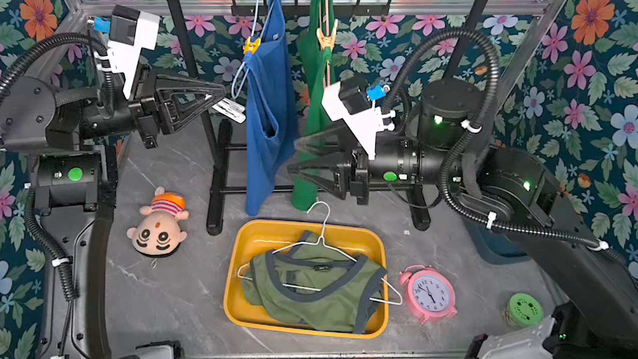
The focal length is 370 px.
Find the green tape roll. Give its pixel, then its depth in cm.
(528, 312), 79.5 cm
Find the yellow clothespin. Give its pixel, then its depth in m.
(250, 45), 0.588 m
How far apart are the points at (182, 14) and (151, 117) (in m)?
0.36
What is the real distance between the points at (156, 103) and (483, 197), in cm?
37.0
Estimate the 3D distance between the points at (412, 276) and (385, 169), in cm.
53.7
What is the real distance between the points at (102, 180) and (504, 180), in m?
0.44
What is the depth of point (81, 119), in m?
0.42
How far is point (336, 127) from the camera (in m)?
0.47
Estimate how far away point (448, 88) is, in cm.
38.2
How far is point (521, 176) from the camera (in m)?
0.38
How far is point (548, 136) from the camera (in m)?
0.99
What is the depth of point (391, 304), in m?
0.79
